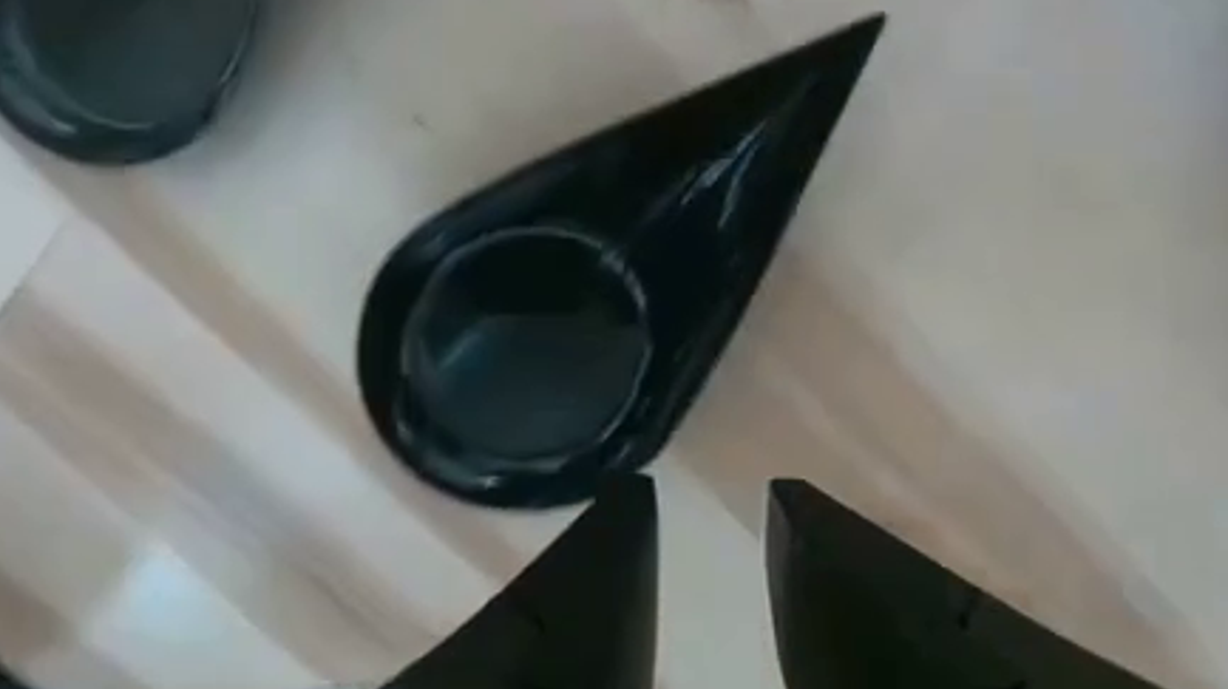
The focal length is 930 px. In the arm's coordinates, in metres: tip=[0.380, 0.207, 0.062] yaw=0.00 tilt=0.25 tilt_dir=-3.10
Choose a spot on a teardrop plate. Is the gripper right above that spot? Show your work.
Teardrop plate: pixel (565, 327)
Spot straight below the gripper: (761, 385)
Gap right in the picture: about -0.027 m
Gap up in the picture: about 0.013 m
Picture right, in the arm's axes = (cos(yaw), sin(yaw)) = (cos(0.00), sin(0.00)) = (1.000, 0.000)
Picture up, in the arm's axes = (-sin(yaw), cos(yaw)) = (0.000, 1.000)
Move = gap right * picture right + gap up * picture up = -0.027 * (1.000, 0.000) + 0.013 * (0.000, 1.000) = (-0.027, 0.013) m
Goal = tip + move = (0.380, 0.207) + (-0.027, 0.013) = (0.353, 0.220) m
Distance to move = sqrt((-0.027)^2 + 0.013^2) = 0.030 m
Lined up (within 0.02 m)? 0.030 >= 0.02, so no
